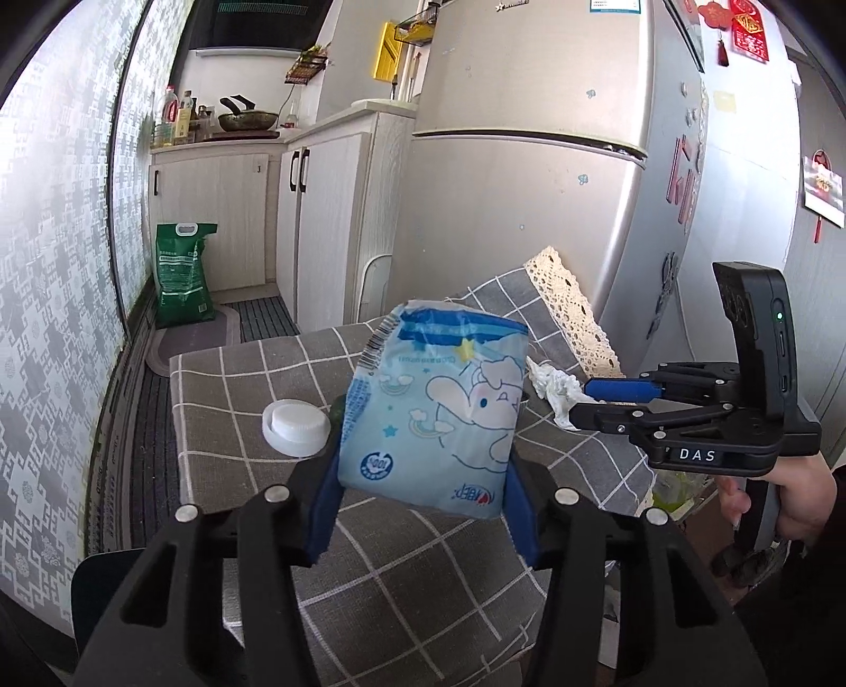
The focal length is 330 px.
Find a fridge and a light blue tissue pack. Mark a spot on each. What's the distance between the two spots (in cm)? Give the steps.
Fridge: at (562, 122), depth ≈ 25.9 cm
Light blue tissue pack: at (436, 390), depth ≈ 10.6 cm
Difference across the image ≈ 29.4 cm
Depth difference = 25.9 − 10.6 = 15.3 cm
Distance = √(difference across the image² + depth difference²) = √(29.4² + 15.3²) = 33.1 cm
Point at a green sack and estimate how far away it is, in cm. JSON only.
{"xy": [183, 291], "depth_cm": 101.6}
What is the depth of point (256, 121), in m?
1.07
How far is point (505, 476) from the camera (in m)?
0.09
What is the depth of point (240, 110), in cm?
97.8
